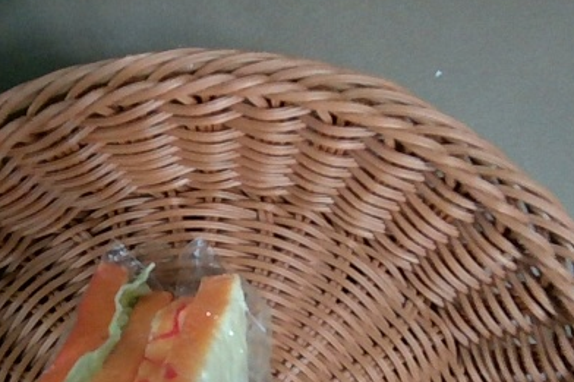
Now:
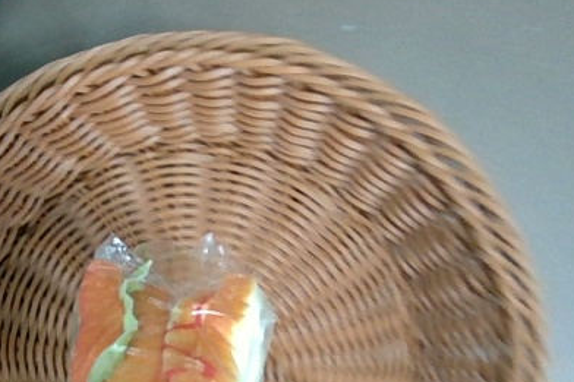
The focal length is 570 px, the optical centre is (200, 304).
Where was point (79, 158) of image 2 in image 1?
[84, 194]
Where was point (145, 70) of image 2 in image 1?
[191, 97]
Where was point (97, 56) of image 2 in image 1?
[128, 69]
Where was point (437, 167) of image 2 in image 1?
[557, 274]
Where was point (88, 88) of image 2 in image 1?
[110, 110]
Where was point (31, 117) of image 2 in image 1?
[27, 138]
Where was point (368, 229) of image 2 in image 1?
[435, 325]
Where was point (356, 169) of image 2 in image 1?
[437, 254]
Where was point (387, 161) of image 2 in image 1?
[484, 253]
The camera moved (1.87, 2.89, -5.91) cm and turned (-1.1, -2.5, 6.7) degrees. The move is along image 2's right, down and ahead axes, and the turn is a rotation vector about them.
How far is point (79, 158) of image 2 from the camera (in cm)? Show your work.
Match in image 1: (84, 194)
Lens distortion: small
Without the rotation = (84, 194) rotated by (1.1, 2.5, -6.7) degrees = (97, 196)
Parallax in y = 196 - 158 = 38 px
Pixels from centre = 196 - 304 = -108 px
Depth = (focal length * move down - pixels from centre * move ahead) / parallax = (570 * 2.89 - (-108) * (-5.91)) / 38 = (1647.3 - 638.28) / 38 = 1009.02 / 38 = 26.6 cm
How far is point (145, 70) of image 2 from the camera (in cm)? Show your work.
Match in image 1: (191, 97)
Lens distortion: small
Without the rotation = (191, 97) rotated by (1.1, 2.5, -6.7) degrees = (191, 86)
Parallax in x = 191 - 145 = 46 px
Pixels from centre = 191 - 200 = -9 px
Depth = (focal length * move right - pixels from centre * move ahead) / parallax = (570 * 1.87 - (-9) * (-5.91)) / 46 = (1065.9 - 53.19) / 46 = 1012.71 / 46 = 22.0 cm
